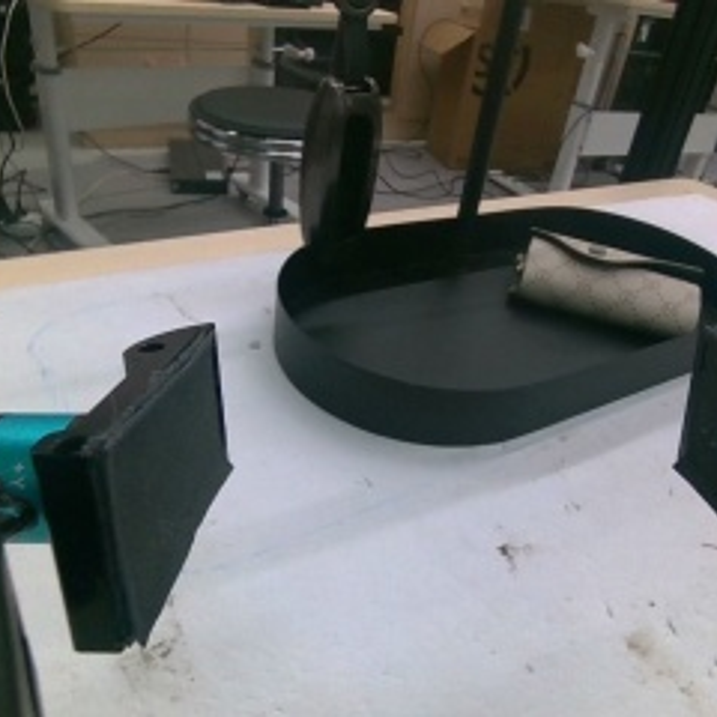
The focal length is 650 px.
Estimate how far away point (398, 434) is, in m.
0.27
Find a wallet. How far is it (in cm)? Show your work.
Pixel: (628, 291)
Endpoints: (517, 262), (700, 307)
Span in the image = √((700 − 517)² + (307 − 262)²) = 188 px
True span ≈ 10.6 cm
Depth = focal length × true span ÷ span in the image = 650 × 10.6 ÷ 188 = 36.6 cm
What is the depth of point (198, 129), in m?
1.06
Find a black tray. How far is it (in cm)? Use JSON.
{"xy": [443, 365], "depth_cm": 32.4}
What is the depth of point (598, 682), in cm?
19.2
